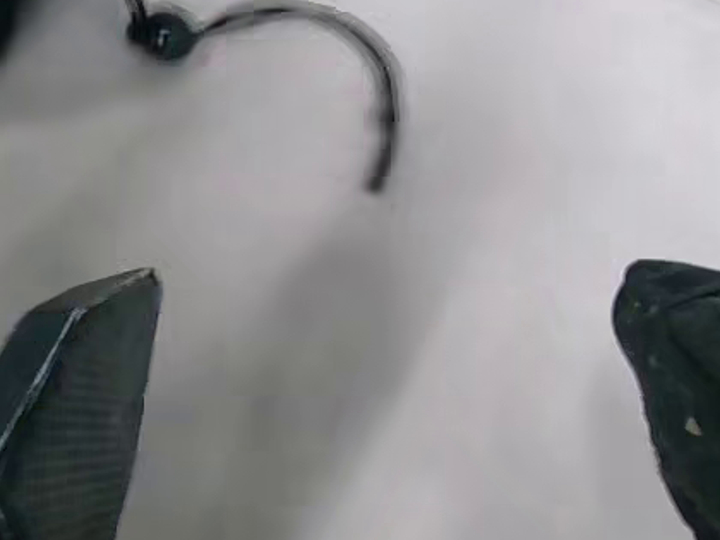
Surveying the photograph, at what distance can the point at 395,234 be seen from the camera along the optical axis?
180mm

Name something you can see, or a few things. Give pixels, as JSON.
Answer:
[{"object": "cord", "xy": [319, 14]}]

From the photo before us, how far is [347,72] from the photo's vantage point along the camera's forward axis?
0.21 metres

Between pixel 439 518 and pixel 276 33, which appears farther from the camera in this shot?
pixel 276 33

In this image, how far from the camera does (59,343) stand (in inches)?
2.67

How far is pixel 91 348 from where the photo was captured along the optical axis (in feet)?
0.24

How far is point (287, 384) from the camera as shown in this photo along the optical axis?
0.489 ft

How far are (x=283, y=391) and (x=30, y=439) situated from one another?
89mm

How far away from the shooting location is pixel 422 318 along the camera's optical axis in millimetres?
166

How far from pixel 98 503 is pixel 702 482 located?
2.68 inches

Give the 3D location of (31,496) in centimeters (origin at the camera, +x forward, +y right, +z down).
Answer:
(6.0, -3.0, 2.1)

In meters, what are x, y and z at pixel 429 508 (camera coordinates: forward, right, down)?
(0.139, 0.014, 0.049)

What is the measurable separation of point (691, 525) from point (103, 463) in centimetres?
6.9

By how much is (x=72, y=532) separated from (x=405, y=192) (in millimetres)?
137

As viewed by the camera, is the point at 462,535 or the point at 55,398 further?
the point at 462,535

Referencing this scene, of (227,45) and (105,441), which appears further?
(227,45)

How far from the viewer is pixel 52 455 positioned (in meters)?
0.06

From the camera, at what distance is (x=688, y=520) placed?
0.08 metres
